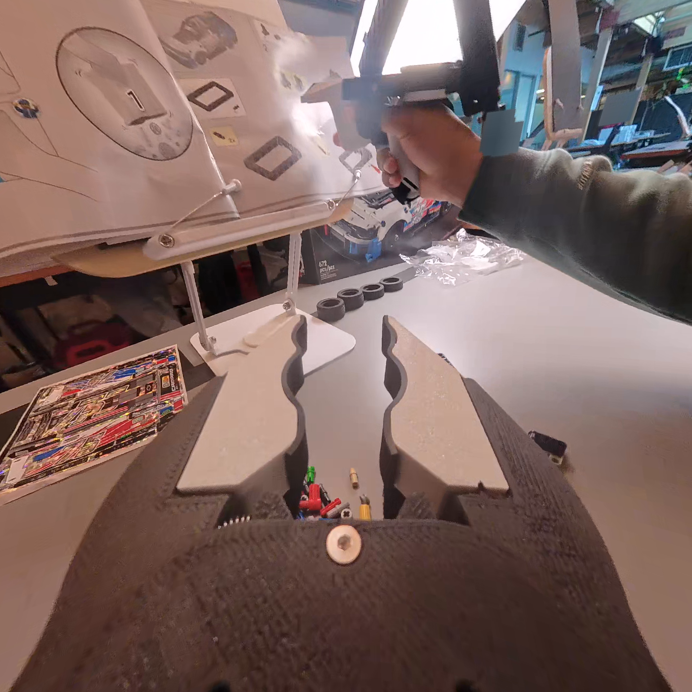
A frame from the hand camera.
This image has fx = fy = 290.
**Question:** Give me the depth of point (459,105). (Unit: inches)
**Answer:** I'd estimate 16.6 in.

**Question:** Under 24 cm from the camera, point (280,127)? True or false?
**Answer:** False.

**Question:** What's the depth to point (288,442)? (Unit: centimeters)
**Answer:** 7.2 cm, roughly.

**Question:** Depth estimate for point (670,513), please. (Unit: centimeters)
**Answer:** Depth: 17.3 cm.

